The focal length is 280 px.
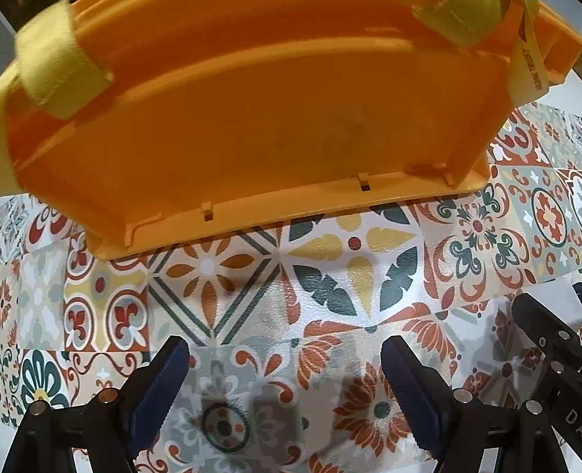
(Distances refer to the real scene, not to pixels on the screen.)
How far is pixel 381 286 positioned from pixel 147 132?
142 mm

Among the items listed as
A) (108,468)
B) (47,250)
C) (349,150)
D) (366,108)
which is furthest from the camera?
(47,250)

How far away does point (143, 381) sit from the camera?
2.92 inches

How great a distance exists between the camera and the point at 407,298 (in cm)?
15.1

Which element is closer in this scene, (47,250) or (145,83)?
(145,83)

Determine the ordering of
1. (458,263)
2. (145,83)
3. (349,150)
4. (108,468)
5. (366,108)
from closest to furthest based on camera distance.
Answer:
(108,468), (145,83), (366,108), (349,150), (458,263)

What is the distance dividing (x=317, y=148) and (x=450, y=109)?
0.219 ft

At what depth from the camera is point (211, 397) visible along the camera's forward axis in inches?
5.45

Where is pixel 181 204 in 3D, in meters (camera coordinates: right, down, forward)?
(-0.064, -0.020, 0.155)

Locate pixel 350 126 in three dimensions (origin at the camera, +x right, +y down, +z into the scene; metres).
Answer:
(0.026, -0.049, 0.114)

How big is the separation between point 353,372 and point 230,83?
0.147m

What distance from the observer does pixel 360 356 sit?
0.141m

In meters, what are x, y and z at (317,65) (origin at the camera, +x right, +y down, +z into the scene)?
(0.008, -0.053, 0.074)

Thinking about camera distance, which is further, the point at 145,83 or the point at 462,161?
the point at 462,161

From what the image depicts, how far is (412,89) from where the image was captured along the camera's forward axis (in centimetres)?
8.9

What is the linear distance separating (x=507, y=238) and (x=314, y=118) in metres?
0.163

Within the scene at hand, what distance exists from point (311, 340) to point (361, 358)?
0.100 feet

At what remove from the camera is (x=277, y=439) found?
127 millimetres

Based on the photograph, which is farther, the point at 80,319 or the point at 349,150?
the point at 80,319

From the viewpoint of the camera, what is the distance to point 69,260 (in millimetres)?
182

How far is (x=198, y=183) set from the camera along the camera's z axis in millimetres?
138

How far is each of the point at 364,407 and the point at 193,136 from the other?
0.158 m

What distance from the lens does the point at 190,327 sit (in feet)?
0.508
